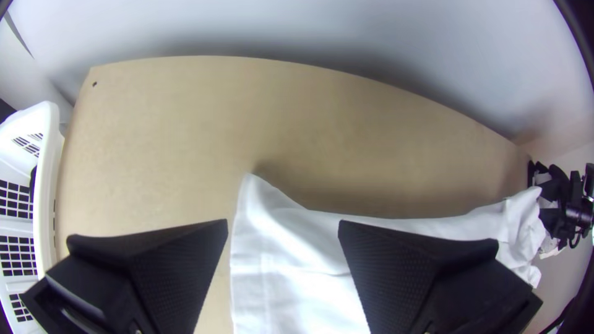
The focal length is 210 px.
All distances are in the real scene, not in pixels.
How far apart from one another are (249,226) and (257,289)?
2.02 inches

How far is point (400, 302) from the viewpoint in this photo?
5.4 centimetres

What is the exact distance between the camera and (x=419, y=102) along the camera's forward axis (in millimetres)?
224

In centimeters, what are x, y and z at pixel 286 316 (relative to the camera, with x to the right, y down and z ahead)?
(0.4, 11.9, 14.5)

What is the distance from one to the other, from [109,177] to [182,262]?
140 millimetres

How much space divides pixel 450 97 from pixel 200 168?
1.748 ft

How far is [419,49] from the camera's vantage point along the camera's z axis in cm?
26.1

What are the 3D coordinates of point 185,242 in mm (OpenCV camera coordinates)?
(-36, 27, 71)

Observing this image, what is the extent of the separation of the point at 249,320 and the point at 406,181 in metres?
0.197

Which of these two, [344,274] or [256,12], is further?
[256,12]

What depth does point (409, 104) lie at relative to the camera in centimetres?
21.8

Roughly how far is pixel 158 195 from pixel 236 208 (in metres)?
0.064

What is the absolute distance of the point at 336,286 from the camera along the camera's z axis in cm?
15.5

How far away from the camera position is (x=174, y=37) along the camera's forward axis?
25.8 cm

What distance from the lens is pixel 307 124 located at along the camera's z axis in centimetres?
18.4

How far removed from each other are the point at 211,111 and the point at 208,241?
12.0 centimetres

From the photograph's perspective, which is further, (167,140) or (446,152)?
(446,152)

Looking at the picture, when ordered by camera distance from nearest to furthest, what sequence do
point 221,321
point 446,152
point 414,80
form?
point 221,321
point 446,152
point 414,80

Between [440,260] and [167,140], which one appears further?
[167,140]

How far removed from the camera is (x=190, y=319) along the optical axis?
6.9 cm

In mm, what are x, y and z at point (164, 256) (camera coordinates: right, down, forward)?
(-38, 28, 57)

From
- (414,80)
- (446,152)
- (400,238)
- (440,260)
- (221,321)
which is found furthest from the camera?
(414,80)

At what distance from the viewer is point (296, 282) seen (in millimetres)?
152
